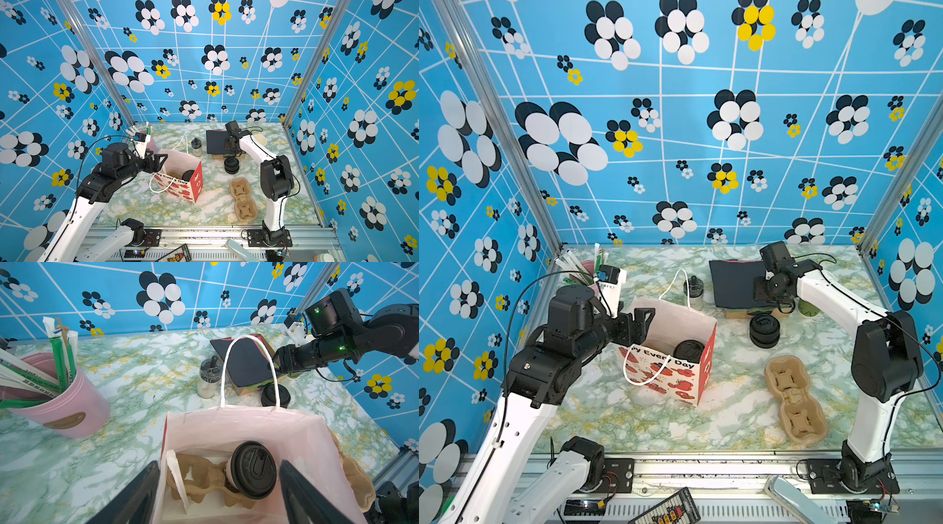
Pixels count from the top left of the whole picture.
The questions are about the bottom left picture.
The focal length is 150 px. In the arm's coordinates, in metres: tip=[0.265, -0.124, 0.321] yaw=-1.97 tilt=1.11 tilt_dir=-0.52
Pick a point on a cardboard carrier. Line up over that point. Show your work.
Cardboard carrier: pixel (197, 475)
Where the gripper would land: (189, 487)
Gap right in the picture ≈ 0.022 m
Gap up in the picture ≈ 0.025 m
Picture right, in the arm's axes = (cos(yaw), sin(yaw)) = (cos(-1.97), sin(-1.97)) = (-0.389, -0.921)
Picture up, in the arm's axes = (-sin(yaw), cos(yaw)) = (0.921, -0.389)
Move = gap right × picture right + gap up × picture up = 0.022 × (-0.389, -0.921) + 0.025 × (0.921, -0.389) = (0.014, -0.030) m
New position = tip + move = (0.265, -0.124) + (0.014, -0.030) = (0.279, -0.154) m
Distance to move = √(0.014² + (-0.030)²) = 0.033 m
Already lined up (within 0.02 m)? 0.033 ≥ 0.02, so no
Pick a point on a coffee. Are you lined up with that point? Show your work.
Coffee: pixel (253, 470)
Where the gripper would land: (189, 487)
Gap right in the picture ≈ 0.107 m
Gap up in the picture ≈ 0.021 m
Picture right, in the arm's axes = (cos(yaw), sin(yaw)) = (cos(-1.97), sin(-1.97)) = (-0.389, -0.921)
Picture up, in the arm's axes = (-sin(yaw), cos(yaw)) = (0.921, -0.389)
Move = gap right × picture right + gap up × picture up = 0.107 × (-0.389, -0.921) + 0.021 × (0.921, -0.389) = (-0.022, -0.107) m
New position = tip + move = (0.265, -0.124) + (-0.022, -0.107) = (0.243, -0.231) m
Distance to move = √((-0.022)² + (-0.107)²) = 0.109 m
Lined up (within 0.02 m)? 0.109 ≥ 0.02, so no
